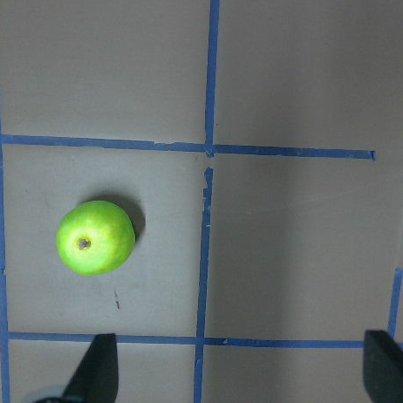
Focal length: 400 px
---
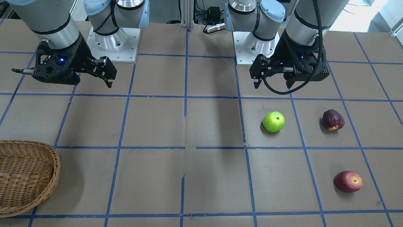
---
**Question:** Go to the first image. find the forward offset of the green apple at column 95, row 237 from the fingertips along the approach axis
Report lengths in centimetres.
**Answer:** 25.1

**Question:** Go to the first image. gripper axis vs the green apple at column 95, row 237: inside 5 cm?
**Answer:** no

